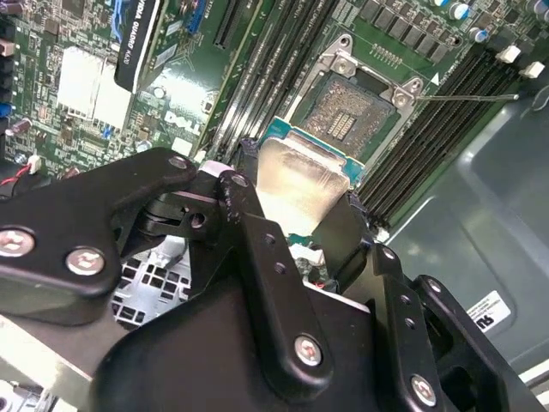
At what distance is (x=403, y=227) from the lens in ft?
0.925

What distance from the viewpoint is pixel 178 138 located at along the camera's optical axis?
248 mm

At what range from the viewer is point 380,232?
0.276 metres

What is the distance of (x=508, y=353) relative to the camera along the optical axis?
0.539 feet

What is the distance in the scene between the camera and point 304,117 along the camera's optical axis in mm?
234

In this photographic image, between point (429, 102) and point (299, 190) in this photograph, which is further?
point (429, 102)

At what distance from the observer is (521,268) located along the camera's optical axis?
179mm

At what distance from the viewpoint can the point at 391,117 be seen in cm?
23.5

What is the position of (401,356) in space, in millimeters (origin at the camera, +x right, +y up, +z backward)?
(27, -32, -72)

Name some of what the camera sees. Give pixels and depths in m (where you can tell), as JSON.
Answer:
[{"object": "thin lever wire", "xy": [472, 97]}, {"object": "cpu", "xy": [296, 182], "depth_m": 0.146}]

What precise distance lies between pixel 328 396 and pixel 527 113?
238 millimetres

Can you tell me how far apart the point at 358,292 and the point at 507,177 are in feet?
0.541

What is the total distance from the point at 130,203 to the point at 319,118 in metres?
0.176

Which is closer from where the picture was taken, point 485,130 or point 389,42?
point 389,42

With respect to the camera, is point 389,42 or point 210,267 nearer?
point 210,267

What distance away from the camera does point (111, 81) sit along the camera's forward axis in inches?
8.51

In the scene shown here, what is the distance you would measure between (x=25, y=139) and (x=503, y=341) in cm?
33.3

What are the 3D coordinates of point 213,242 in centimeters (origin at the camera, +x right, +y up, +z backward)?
(-1.9, -1.2, -10.8)
